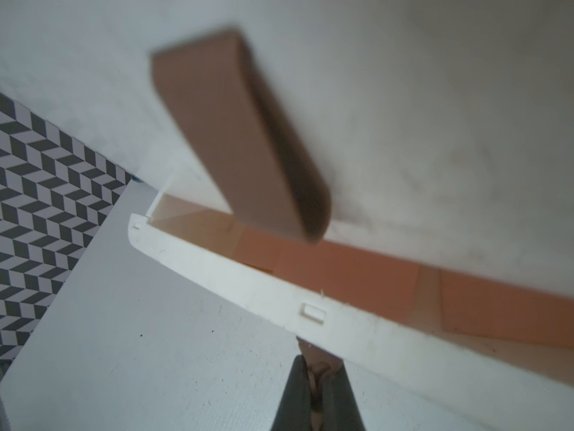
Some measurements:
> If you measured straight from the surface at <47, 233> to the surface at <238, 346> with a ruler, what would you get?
About 46.7cm.
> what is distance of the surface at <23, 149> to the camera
About 41.7cm.
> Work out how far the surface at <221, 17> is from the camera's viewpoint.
About 3.9cm.
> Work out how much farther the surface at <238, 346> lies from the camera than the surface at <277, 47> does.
About 21.1cm.
